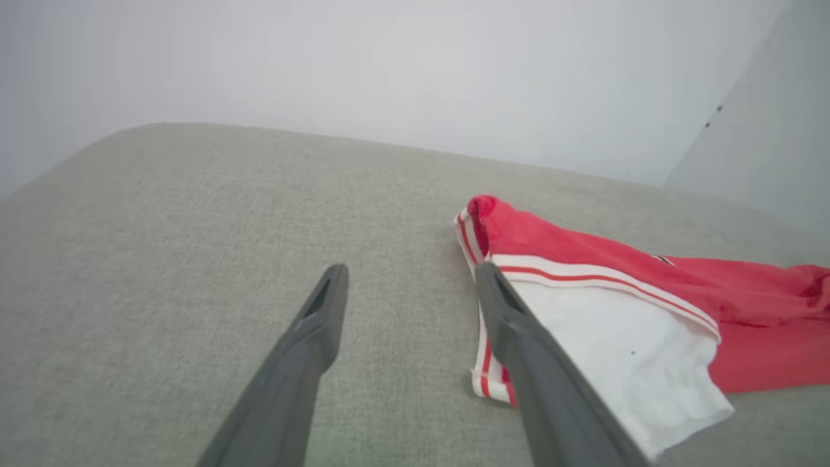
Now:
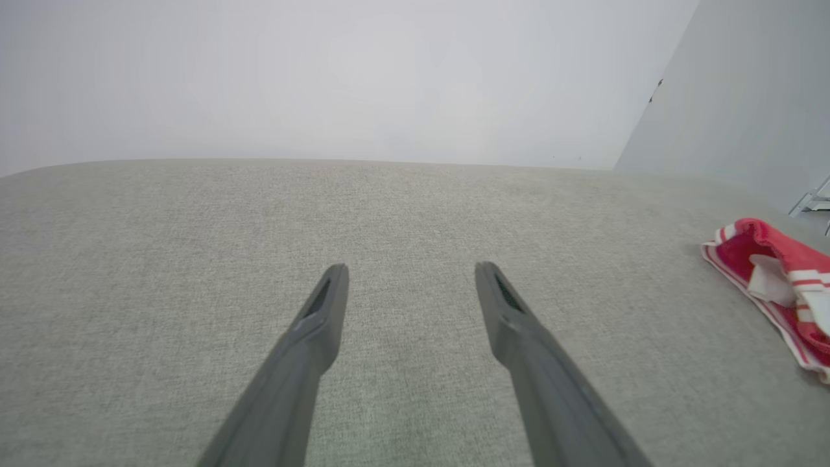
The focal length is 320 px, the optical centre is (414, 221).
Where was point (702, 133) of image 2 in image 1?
[759, 163]
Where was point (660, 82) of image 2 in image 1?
[720, 107]
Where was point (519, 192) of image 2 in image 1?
[566, 190]
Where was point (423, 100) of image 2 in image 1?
[486, 101]
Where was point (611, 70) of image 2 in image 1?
[671, 90]
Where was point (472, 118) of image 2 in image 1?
[529, 122]
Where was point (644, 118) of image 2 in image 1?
[700, 141]
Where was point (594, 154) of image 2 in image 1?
[644, 170]
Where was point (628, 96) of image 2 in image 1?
[685, 117]
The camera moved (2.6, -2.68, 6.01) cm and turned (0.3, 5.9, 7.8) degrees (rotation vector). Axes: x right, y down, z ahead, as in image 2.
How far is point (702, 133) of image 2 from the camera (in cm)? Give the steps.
In image 1: (759, 163)
Lens distortion: too large to triangulate
Estimated depth ≈ 74.6 cm
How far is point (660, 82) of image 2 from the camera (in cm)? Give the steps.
In image 1: (720, 107)
Lens distortion: too large to triangulate
Estimated depth ≈ 63.6 cm
